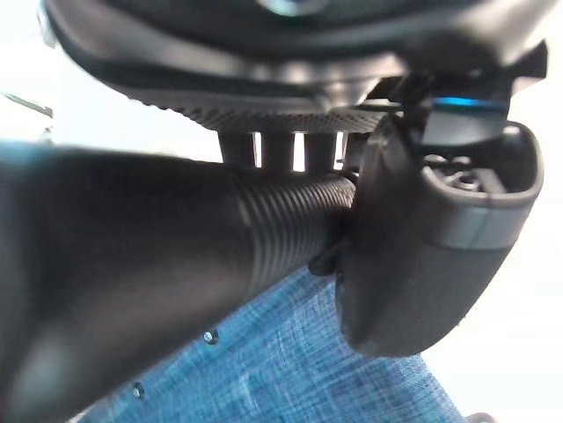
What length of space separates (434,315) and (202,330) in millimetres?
56

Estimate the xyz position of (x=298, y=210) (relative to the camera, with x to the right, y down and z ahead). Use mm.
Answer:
(1, -3, 66)

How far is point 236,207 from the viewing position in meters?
0.050

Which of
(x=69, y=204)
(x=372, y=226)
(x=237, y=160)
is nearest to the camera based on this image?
(x=69, y=204)

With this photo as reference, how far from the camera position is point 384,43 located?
0.148 feet

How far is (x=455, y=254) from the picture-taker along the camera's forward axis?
0.056 meters

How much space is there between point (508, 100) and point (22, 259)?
3.46 inches

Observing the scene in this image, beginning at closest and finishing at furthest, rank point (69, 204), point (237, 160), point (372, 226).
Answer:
point (69, 204), point (372, 226), point (237, 160)

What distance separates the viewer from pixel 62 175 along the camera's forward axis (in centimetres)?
3.8

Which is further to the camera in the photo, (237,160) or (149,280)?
(237,160)

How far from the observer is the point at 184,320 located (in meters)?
0.050

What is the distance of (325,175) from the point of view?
9.2cm

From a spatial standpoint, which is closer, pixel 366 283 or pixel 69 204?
pixel 69 204

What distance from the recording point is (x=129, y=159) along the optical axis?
0.148 feet

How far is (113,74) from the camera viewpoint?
4.7 cm

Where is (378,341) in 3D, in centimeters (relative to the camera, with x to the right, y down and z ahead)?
(2.4, 3.4, 7.7)

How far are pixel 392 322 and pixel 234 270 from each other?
0.046 metres

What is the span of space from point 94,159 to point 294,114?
0.144 ft

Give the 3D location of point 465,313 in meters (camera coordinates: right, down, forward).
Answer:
(0.044, 0.023, 0.069)

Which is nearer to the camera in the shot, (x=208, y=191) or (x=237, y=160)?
(x=208, y=191)

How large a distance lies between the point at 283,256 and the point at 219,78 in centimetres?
3.9

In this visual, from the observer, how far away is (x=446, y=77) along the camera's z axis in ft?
0.179
